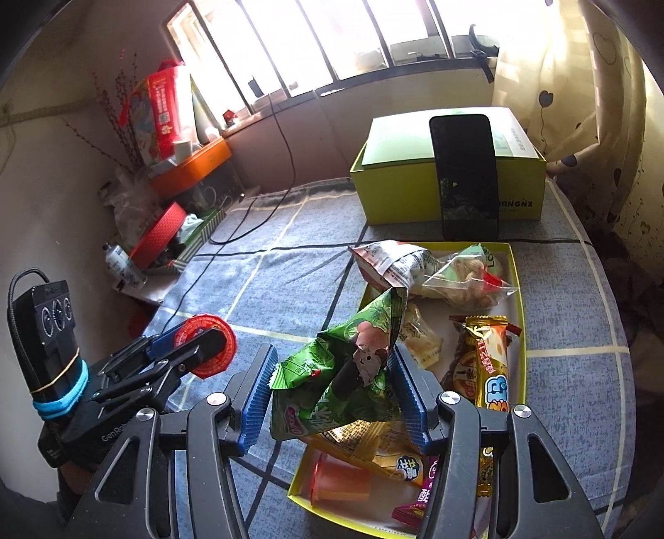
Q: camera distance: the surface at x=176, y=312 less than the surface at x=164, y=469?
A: No
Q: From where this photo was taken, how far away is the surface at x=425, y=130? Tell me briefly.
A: Roughly 11.9 inches.
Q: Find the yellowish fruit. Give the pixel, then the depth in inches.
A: I don't see a yellowish fruit.
